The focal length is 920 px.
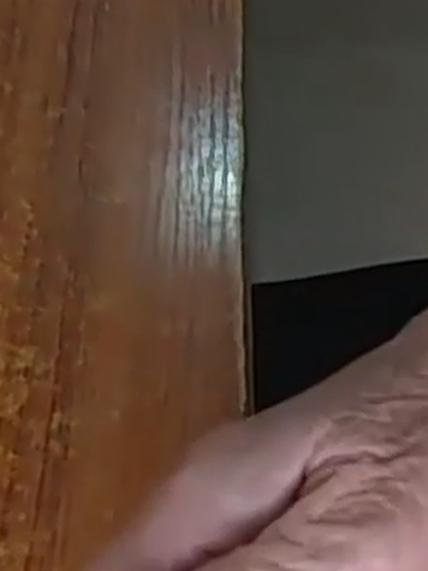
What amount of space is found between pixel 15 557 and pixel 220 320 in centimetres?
8.8

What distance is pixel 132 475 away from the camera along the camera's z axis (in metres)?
0.27

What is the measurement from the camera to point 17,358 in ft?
0.94

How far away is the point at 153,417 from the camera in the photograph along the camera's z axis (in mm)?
277

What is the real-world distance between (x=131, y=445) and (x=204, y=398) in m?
0.03

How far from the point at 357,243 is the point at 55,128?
1008mm

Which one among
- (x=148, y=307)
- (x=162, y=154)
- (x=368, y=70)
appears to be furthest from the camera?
(x=368, y=70)

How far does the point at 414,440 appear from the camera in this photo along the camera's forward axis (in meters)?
0.18

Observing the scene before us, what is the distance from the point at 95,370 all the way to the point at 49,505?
0.04m

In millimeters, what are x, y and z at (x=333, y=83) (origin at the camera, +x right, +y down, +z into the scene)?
(152, -257, 1149)

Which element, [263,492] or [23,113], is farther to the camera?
[23,113]

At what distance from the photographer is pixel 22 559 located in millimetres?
260

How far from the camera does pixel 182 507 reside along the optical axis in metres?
0.19

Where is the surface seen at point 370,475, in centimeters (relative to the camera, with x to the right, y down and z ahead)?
(3.0, 3.6, 17.9)

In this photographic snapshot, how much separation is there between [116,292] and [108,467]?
56 millimetres

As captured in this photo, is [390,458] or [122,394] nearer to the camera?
[390,458]

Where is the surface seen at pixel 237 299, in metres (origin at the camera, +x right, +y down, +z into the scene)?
(0.008, 0.004, 0.297)

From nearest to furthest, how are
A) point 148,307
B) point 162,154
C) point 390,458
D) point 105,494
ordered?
point 390,458 → point 105,494 → point 148,307 → point 162,154

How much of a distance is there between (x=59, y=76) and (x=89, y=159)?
3.8 cm

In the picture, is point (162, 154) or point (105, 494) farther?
point (162, 154)

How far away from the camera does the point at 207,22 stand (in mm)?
366

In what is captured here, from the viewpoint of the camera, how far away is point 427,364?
192 millimetres

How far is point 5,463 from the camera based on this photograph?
27.3 cm
